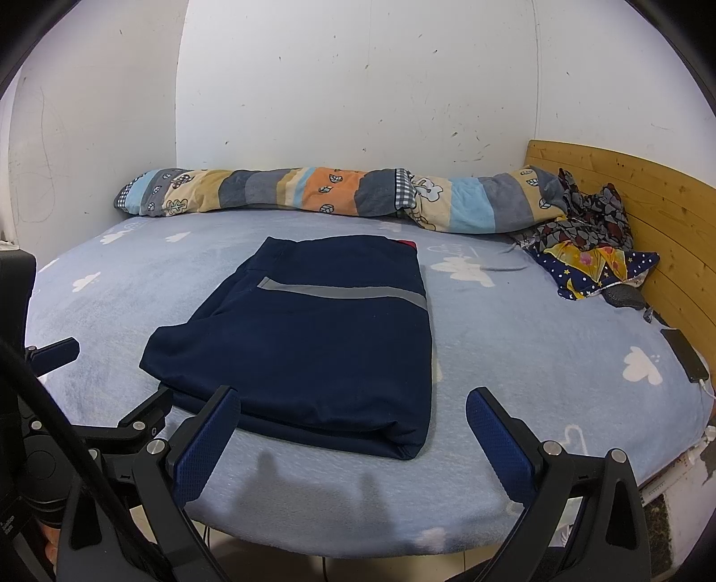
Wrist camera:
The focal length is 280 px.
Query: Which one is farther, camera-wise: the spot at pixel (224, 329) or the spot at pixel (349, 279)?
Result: spot at pixel (349, 279)
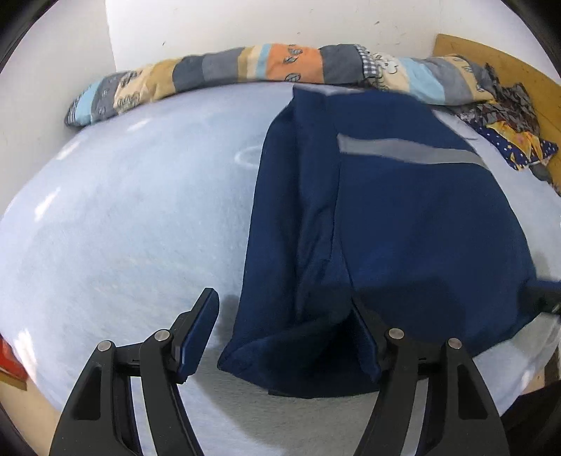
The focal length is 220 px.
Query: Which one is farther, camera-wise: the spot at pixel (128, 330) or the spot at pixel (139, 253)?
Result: spot at pixel (139, 253)
